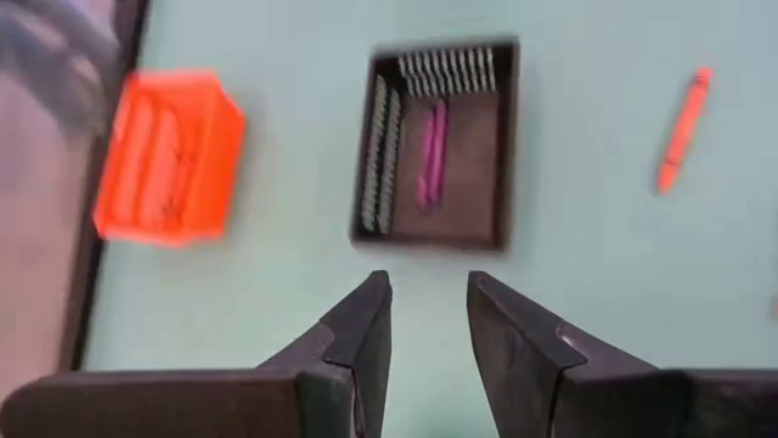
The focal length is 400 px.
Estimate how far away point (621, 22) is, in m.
0.34
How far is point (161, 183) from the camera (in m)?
0.41
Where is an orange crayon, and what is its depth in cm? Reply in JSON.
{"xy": [698, 90], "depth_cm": 29.0}
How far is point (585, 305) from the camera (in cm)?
29.5
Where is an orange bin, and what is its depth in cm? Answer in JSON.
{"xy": [179, 123], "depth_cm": 40.5}
